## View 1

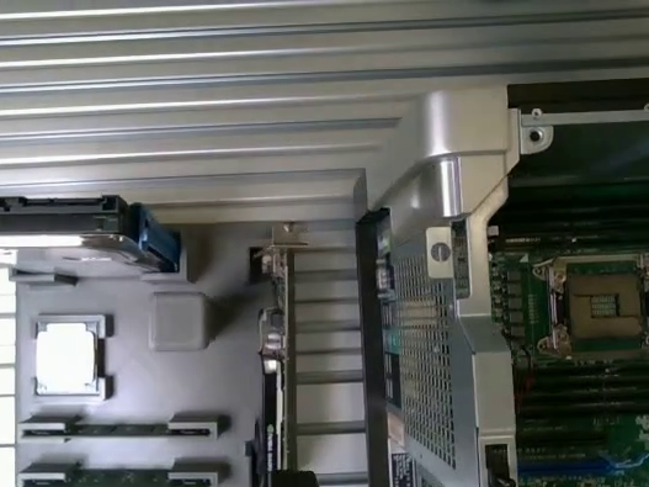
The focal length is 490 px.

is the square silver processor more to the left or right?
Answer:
left
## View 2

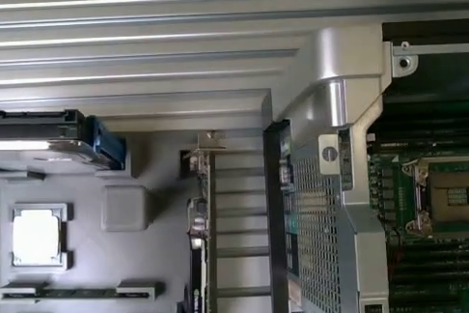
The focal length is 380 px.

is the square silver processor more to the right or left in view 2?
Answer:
left
